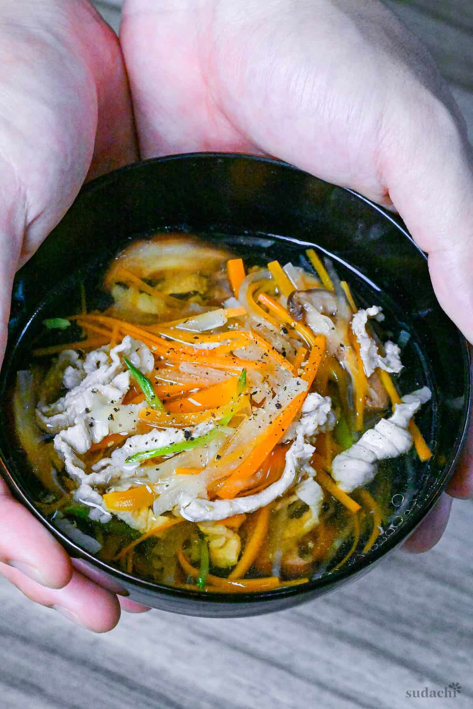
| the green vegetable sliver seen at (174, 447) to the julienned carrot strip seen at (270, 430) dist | 1.0in. |
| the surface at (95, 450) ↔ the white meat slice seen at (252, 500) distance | 1.8in. |
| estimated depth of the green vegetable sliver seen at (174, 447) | 10.4in. |
